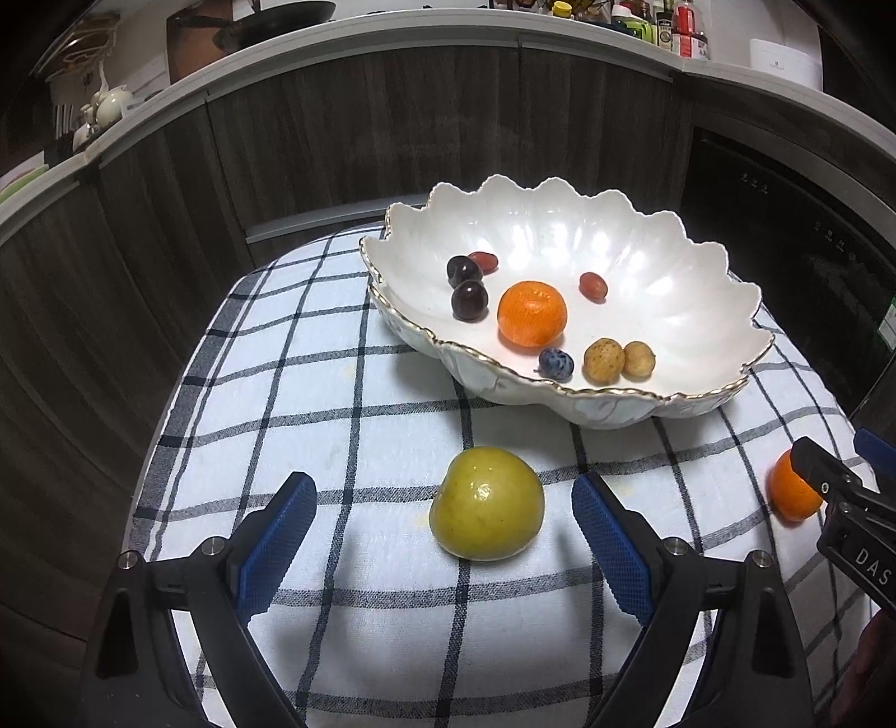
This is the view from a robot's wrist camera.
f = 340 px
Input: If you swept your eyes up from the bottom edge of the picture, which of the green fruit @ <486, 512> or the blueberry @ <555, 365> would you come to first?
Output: The green fruit.
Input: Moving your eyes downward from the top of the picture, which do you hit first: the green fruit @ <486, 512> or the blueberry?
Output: The blueberry.
